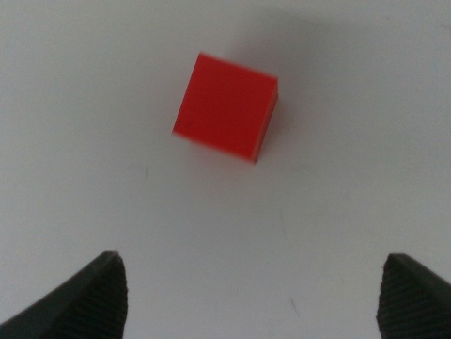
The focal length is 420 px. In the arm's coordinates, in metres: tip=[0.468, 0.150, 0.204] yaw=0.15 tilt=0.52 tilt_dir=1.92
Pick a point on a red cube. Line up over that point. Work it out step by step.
Red cube: at (230, 98)
Going straight down, the gripper lands at: (268, 259)
Gap right in the picture: about -0.018 m
Gap up in the picture: about 0.096 m
Picture right, in the arm's axes = (cos(yaw), sin(yaw)) = (cos(0.15), sin(0.15)) = (0.989, 0.149)
Picture up, in the arm's axes = (-sin(yaw), cos(yaw)) = (-0.149, 0.989)
Move = gap right * picture right + gap up * picture up = -0.018 * (0.989, 0.149) + 0.096 * (-0.149, 0.989) = (-0.032, 0.092) m
New position = tip + move = (0.468, 0.150) + (-0.032, 0.092) = (0.436, 0.242) m
Distance to move = sqrt((-0.032)^2 + 0.092^2) = 0.097 m
Lined up already (within 0.02 m)? 0.097 >= 0.02, so no
